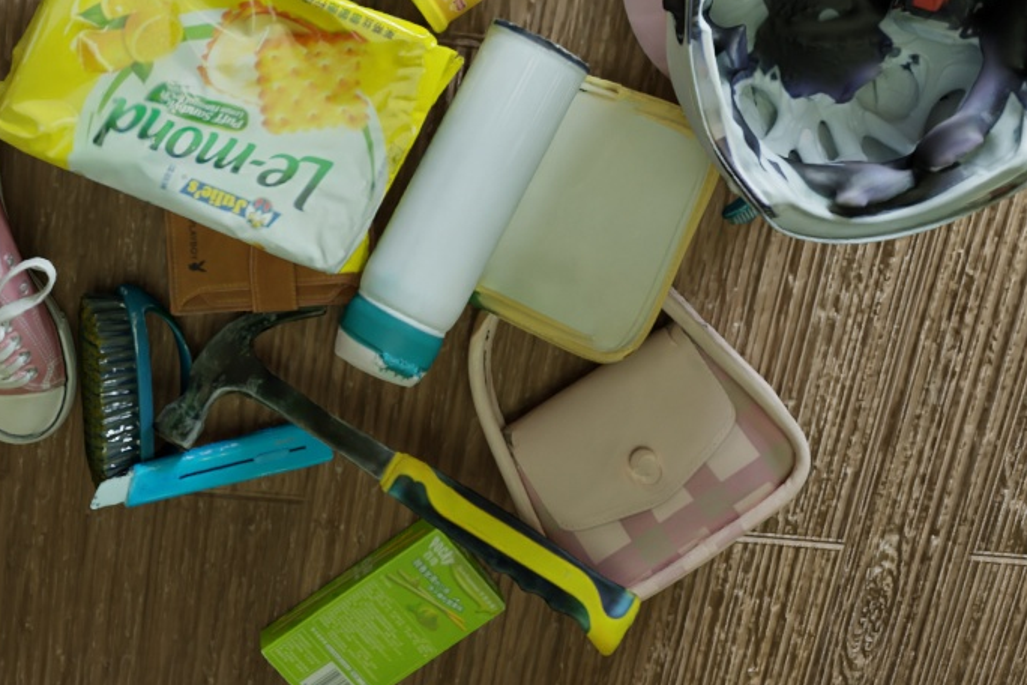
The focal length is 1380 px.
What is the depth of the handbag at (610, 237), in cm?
87.2
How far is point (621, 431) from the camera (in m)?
0.880
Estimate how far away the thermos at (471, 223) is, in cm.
82.8
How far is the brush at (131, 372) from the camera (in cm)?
88.7
